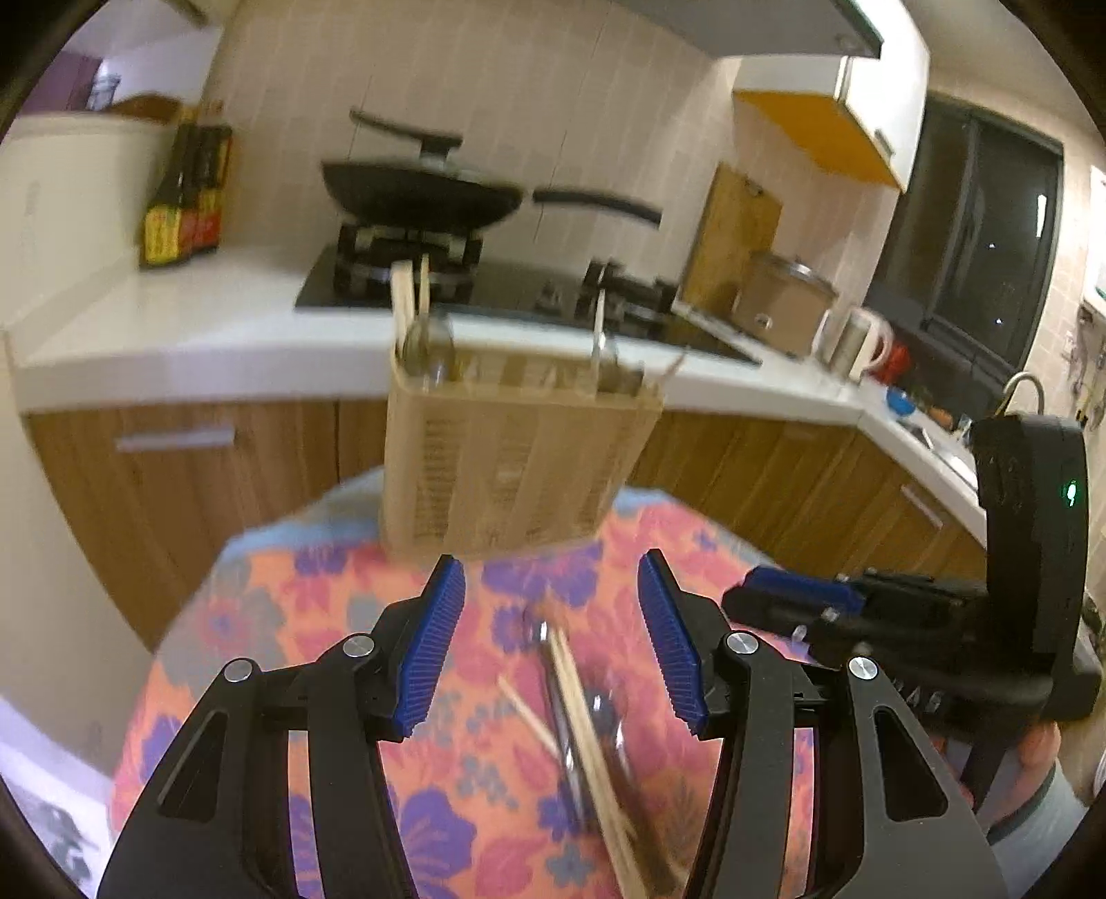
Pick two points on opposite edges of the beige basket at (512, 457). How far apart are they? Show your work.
Physical span ~ 15.1 cm
Edge pixels: (517, 551), (527, 354)
Span in pixels = sqrt((527 - 517)**2 + (551 - 354)**2) = 197 px
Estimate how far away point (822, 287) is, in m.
0.85
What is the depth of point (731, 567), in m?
0.40
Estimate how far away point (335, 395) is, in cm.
33.8
